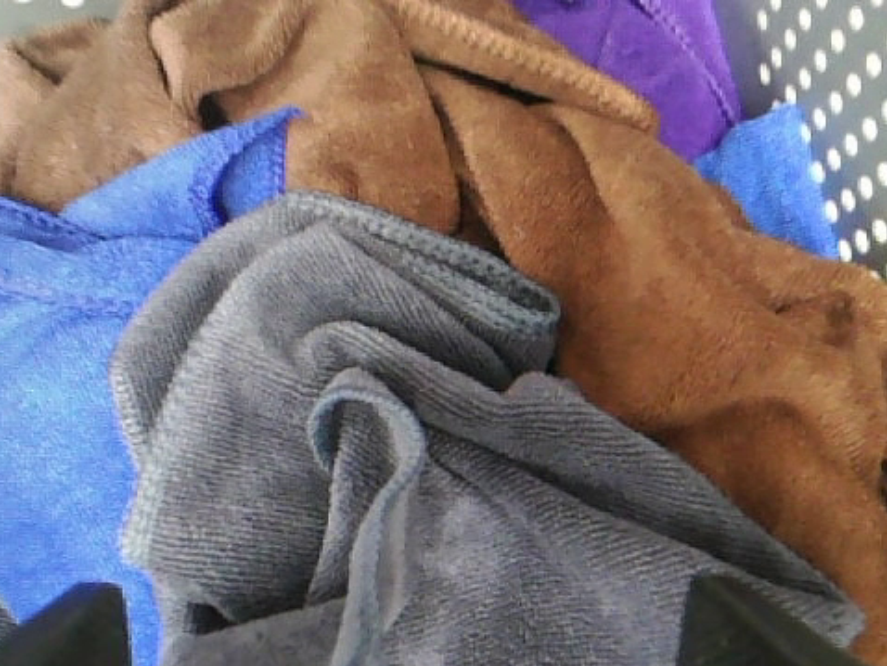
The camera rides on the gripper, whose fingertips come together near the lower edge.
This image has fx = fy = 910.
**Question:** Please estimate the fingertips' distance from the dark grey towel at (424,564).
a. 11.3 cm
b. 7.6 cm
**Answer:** b

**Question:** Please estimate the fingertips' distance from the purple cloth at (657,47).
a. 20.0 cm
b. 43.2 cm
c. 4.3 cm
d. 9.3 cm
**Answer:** a

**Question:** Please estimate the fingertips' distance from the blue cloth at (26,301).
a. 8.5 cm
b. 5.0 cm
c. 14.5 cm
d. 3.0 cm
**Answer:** c

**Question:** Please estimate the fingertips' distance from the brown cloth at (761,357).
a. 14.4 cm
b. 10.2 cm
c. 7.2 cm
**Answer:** b

